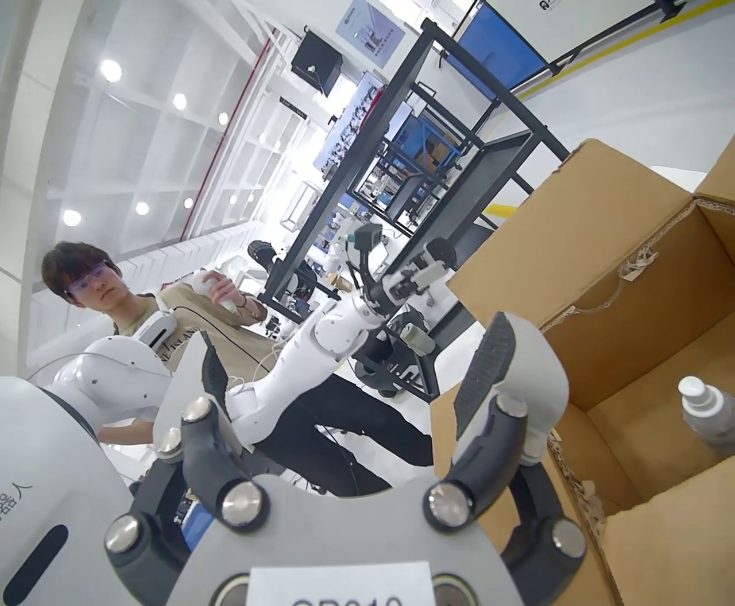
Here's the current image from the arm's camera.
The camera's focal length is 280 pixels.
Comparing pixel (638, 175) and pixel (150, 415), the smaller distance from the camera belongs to pixel (638, 175).
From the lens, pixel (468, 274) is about 13.4 inches away.
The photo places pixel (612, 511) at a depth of 7.9 inches.
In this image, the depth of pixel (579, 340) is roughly 12.2 inches.
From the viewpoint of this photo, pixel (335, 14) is 108.1 inches away.
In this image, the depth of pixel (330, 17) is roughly 108.8 inches.
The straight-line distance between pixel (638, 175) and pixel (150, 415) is 27.3 inches.
